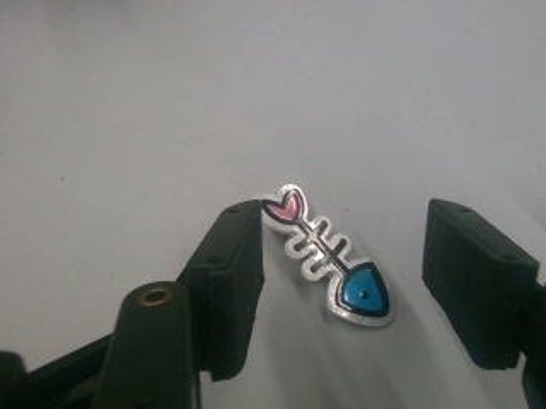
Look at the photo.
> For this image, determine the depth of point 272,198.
136 mm
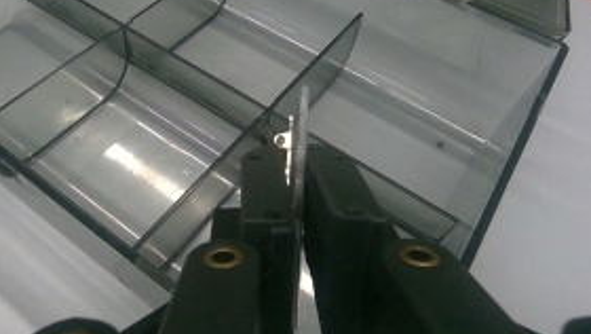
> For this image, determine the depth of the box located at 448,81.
168 mm
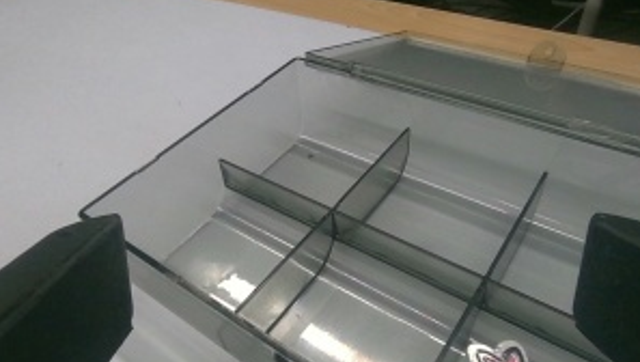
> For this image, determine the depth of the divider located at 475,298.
143 mm
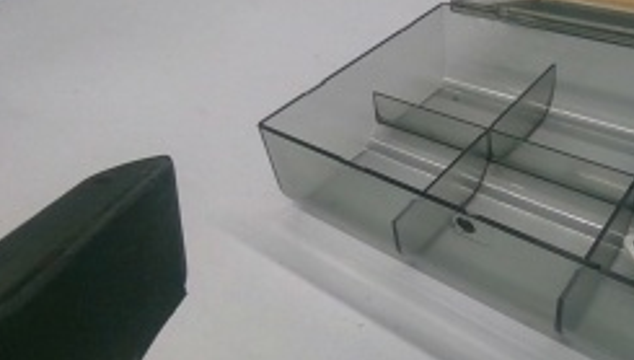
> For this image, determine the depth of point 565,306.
150 mm
